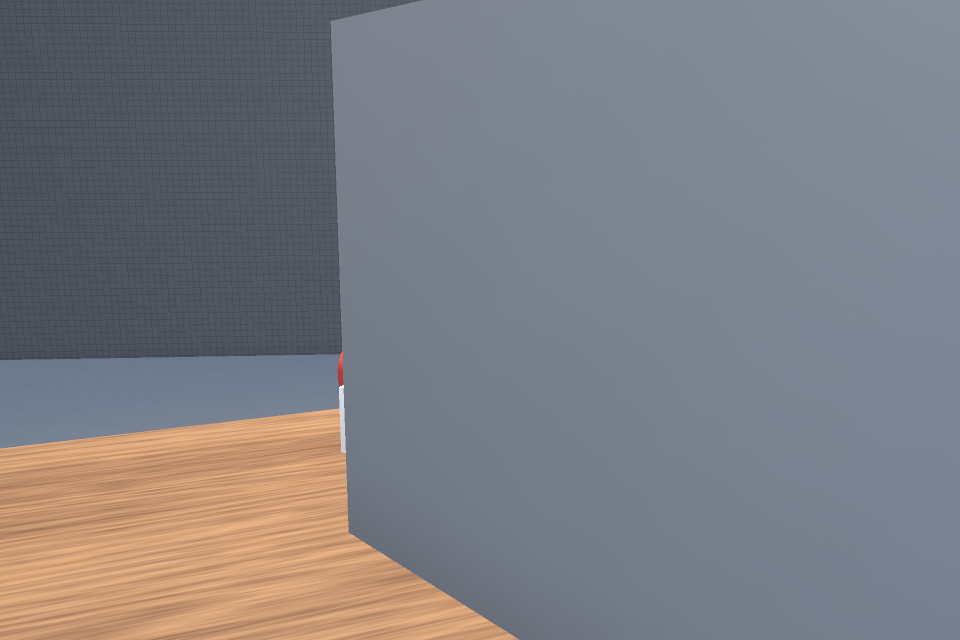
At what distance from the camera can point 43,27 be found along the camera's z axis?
128.97 inches

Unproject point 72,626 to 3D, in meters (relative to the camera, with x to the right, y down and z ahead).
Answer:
(-0.148, 0.111, 0.304)

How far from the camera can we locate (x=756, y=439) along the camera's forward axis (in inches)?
8.33

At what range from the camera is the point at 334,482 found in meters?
0.436

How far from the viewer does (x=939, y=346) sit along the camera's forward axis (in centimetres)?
17.5

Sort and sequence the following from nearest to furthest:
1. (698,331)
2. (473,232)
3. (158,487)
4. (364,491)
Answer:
(698,331)
(473,232)
(364,491)
(158,487)

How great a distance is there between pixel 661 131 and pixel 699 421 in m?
0.078

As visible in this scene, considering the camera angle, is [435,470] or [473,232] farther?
[435,470]

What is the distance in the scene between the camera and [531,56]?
254 millimetres

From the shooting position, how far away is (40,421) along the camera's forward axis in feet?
8.898

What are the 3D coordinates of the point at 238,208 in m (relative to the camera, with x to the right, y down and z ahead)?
(-0.998, -0.461, 3.459)

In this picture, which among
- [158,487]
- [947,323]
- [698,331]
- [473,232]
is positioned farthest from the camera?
[158,487]

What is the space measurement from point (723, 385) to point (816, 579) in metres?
0.052

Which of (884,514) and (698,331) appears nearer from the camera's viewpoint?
(884,514)

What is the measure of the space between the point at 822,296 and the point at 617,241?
6.2 cm

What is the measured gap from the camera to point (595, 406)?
0.252m

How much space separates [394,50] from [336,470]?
237mm

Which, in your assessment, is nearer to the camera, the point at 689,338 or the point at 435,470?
the point at 689,338

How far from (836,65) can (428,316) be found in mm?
169

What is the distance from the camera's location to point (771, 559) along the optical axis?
213 mm

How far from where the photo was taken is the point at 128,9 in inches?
129.24

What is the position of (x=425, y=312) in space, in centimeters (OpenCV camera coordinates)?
(-2.0, -0.3, 31.2)

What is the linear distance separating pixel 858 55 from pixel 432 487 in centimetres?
21.3
